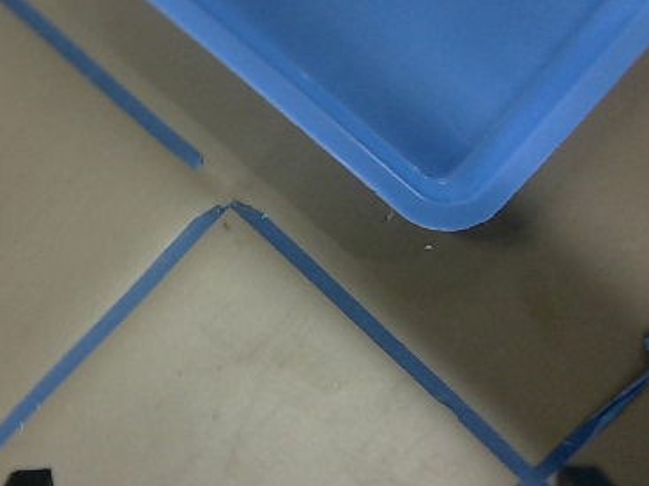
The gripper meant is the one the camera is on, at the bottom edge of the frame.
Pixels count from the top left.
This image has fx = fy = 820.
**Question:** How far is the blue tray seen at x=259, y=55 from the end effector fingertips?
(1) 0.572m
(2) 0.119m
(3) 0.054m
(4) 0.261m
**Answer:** 4

